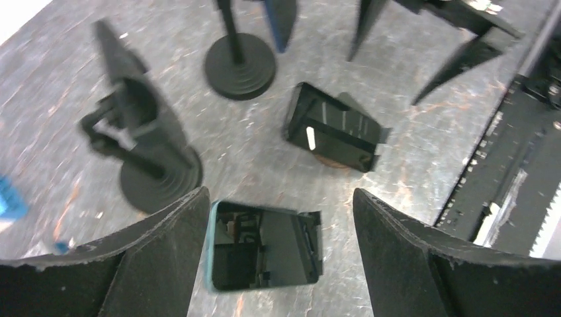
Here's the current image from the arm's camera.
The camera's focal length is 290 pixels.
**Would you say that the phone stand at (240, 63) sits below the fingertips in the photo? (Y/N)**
N

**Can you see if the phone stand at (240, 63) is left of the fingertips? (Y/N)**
Y

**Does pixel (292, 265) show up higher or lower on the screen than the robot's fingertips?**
lower

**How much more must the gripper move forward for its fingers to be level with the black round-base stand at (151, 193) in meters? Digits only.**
0.126

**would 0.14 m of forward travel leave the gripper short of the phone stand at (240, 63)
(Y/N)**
Y

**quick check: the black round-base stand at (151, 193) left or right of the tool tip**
left

